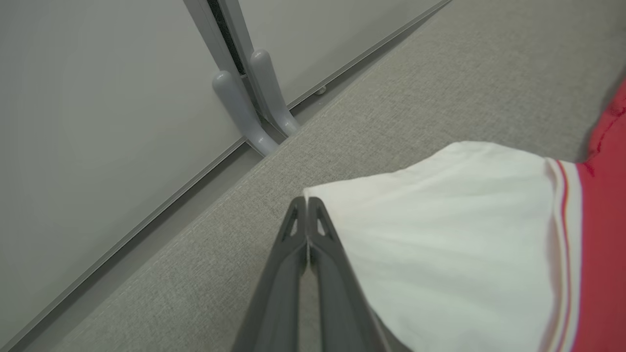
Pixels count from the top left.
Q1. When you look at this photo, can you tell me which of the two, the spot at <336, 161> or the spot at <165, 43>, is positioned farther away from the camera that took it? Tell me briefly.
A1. The spot at <165, 43> lies farther out.

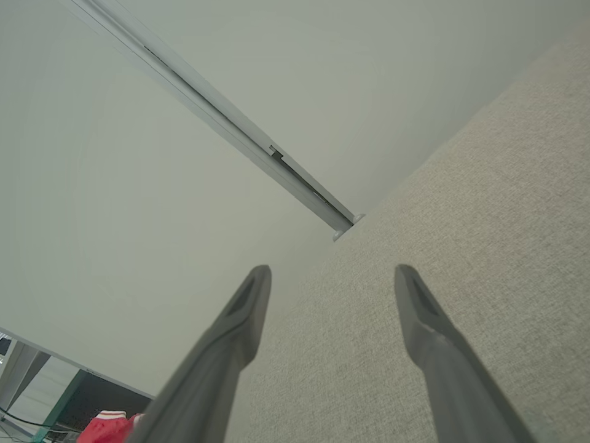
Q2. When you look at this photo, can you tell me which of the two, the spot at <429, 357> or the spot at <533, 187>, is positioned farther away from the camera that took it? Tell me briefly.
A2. The spot at <533, 187> lies farther out.

